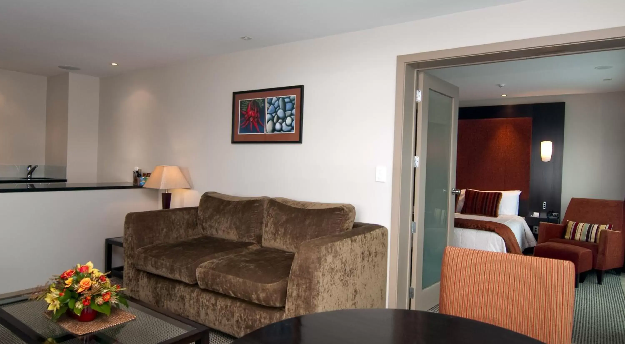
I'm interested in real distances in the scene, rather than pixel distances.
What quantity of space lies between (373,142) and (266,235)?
1.18 meters

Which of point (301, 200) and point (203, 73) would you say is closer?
point (301, 200)

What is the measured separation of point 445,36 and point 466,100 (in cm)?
411

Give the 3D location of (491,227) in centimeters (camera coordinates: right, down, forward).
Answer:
(193, 59, 459)

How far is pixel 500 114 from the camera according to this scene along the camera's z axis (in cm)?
651

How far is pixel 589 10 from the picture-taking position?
8.33 feet

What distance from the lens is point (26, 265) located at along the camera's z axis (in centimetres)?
389

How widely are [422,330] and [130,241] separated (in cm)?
304

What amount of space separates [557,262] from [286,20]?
260 cm

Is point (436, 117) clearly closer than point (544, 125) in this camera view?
Yes

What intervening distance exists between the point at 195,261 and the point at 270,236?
0.64 meters

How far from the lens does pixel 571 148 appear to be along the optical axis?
6020 millimetres

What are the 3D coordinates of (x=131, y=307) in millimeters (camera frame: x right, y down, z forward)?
(-1027, 770, 2410)

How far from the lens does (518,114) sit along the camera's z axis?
251 inches

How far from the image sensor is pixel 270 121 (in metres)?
4.05

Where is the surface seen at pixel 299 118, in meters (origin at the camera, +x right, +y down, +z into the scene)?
(-0.12, -0.48, 3.84)

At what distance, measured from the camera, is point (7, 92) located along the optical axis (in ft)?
18.7

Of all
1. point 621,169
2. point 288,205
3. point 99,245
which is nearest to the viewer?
point 288,205

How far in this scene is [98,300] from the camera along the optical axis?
206 centimetres

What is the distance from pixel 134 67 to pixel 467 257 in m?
4.86

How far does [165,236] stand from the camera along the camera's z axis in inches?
152

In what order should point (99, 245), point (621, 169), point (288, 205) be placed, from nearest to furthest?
point (288, 205) → point (99, 245) → point (621, 169)
